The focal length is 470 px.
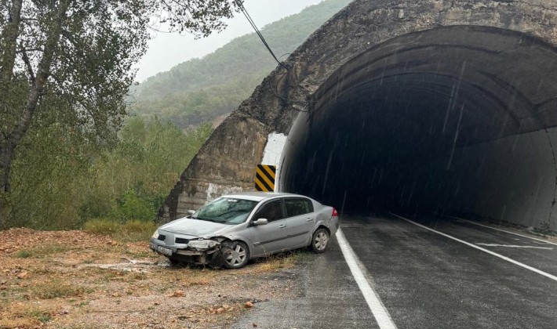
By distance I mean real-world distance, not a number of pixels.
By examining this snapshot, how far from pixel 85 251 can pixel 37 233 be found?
8.43ft

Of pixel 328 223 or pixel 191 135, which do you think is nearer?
pixel 328 223

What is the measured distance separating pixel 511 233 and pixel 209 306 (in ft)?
43.9

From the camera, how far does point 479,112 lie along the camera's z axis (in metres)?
19.2

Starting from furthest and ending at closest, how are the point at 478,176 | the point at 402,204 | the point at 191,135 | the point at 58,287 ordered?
the point at 191,135 > the point at 402,204 > the point at 478,176 > the point at 58,287

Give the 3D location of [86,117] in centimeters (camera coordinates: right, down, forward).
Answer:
(-533, -132, 1300)

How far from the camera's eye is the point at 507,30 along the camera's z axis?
14.0 m

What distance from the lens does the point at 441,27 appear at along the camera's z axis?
1423cm

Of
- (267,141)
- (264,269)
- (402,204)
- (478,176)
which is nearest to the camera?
(264,269)

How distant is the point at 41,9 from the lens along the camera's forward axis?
12.7 m

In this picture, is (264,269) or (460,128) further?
(460,128)

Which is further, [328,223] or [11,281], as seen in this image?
[328,223]

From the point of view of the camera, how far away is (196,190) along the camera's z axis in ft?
46.9

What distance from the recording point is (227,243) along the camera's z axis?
27.9ft

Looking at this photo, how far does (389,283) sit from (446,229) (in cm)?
969

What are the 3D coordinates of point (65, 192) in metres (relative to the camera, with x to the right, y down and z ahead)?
(-6.80, 0.89, 14.95)

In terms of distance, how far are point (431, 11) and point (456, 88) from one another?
4.86 m

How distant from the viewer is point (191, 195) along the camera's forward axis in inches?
562

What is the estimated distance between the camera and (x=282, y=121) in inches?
587

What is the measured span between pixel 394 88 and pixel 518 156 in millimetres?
5884

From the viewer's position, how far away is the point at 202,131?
37.2 meters

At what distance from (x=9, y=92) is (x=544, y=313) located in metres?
11.6

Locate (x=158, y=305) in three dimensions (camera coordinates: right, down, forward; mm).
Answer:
(-1522, 1793, 5951)
